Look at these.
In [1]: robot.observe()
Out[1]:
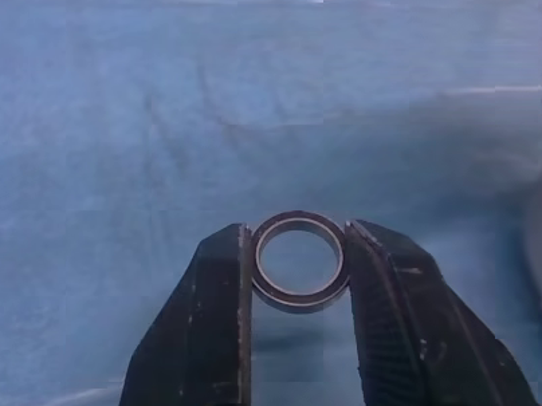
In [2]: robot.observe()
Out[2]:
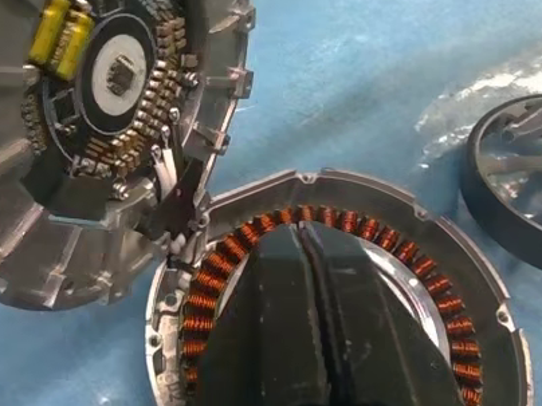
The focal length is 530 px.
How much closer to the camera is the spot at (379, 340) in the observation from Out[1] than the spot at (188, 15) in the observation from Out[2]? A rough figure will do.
3 cm.

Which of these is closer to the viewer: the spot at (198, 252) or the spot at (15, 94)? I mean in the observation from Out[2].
The spot at (15, 94).

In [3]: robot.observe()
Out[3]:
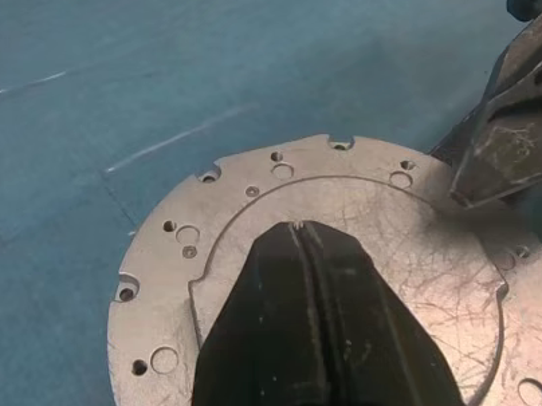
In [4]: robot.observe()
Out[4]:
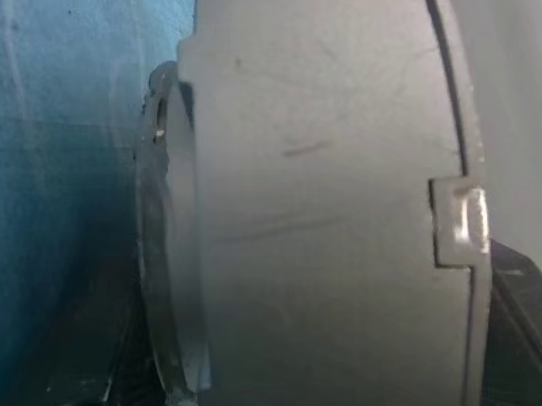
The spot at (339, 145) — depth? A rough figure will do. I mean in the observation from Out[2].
About 20 cm.

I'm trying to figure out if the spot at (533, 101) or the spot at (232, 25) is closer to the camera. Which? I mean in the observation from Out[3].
The spot at (533, 101).

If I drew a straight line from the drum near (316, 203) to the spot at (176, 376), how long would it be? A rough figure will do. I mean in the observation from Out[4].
About 3 cm.

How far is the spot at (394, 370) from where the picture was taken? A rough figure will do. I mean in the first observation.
About 7 cm.

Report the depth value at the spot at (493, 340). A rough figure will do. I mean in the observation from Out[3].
About 11 cm.

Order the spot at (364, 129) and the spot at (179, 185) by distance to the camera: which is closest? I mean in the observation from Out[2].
The spot at (179, 185).

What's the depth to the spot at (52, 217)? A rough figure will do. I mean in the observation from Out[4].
About 9 cm.

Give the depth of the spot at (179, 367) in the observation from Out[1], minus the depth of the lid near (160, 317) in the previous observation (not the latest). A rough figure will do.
-5 cm.

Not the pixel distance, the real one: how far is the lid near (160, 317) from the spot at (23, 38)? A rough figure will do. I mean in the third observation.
About 16 cm.

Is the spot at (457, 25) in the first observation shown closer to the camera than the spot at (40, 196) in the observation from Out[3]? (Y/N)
N.

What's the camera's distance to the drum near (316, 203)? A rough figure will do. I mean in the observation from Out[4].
About 6 cm.

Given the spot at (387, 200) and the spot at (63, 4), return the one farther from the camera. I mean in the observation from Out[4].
The spot at (63, 4).

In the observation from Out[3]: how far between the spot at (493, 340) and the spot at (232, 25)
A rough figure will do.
About 17 cm.

